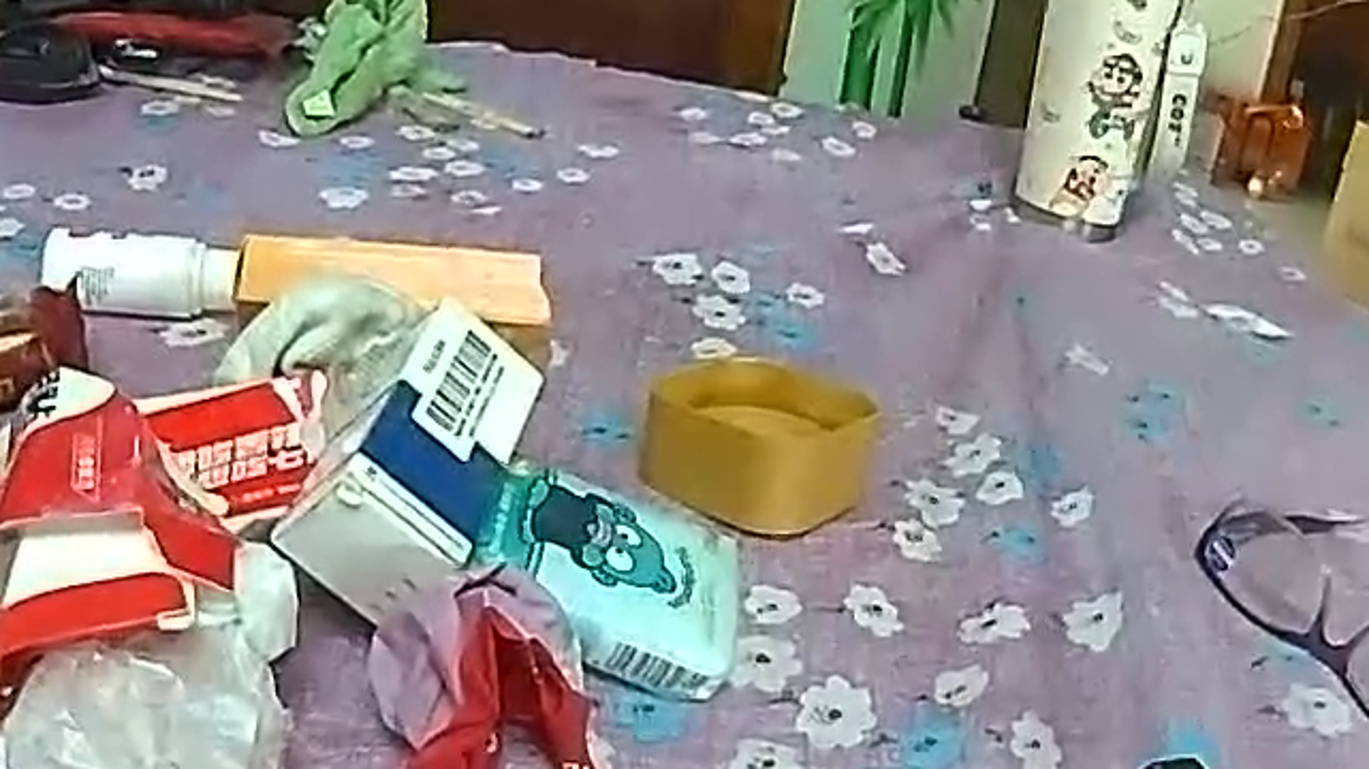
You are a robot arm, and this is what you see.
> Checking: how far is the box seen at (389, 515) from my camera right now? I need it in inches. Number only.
11.3
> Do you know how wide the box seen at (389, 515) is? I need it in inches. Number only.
1.5
